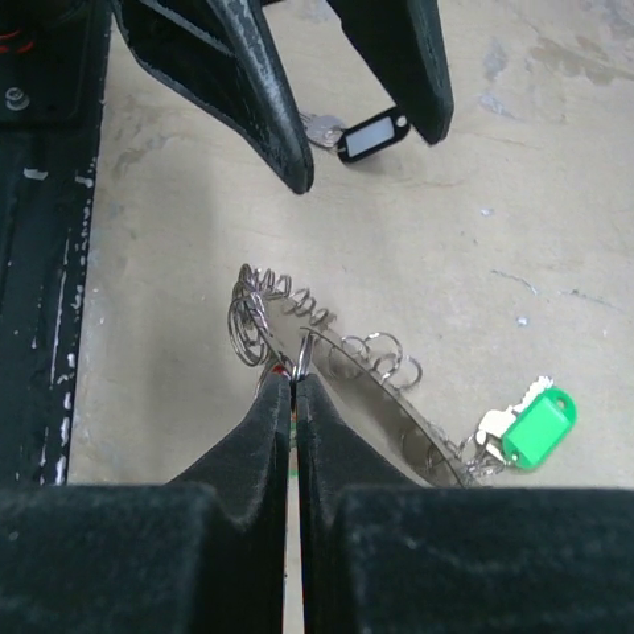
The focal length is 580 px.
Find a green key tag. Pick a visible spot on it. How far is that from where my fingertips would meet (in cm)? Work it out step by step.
Where the fingertips would meet: at (293, 385), depth ≈ 15.0 cm
Green key tag: at (543, 423), depth ≈ 27.5 cm
Forward = object depth − fingertip depth = 27.5 − 15.0 = 12.5 cm
Right of the fingertips ≈ 11.9 cm
Down from the fingertips ≈ 3.1 cm
Straight-line distance = √(forward² + right² + down²) = √(12.5² + 11.9² + 3.1²) = 17.5 cm
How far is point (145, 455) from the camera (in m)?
0.266
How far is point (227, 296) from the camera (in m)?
0.302
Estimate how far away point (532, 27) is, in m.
0.400
